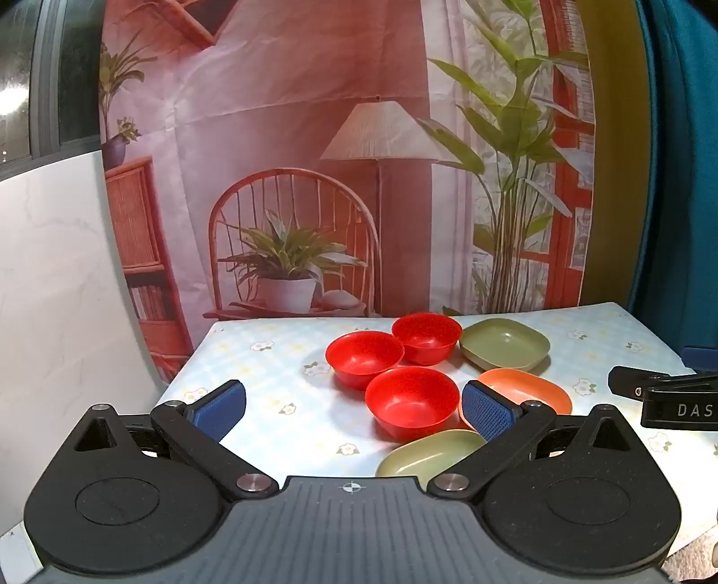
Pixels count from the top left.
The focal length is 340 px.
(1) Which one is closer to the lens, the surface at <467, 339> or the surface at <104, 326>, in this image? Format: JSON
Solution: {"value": "surface at <467, 339>"}
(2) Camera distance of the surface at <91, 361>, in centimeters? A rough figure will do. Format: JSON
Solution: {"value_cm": 85}
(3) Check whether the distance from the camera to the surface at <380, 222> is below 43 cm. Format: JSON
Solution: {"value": false}
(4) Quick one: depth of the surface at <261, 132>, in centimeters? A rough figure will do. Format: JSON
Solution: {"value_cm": 63}
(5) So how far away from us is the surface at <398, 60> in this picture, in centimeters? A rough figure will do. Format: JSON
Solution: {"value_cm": 54}
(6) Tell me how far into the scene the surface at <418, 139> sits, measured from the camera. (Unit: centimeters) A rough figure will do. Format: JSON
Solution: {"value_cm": 61}
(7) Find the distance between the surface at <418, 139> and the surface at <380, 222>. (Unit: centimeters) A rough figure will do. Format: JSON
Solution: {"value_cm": 19}
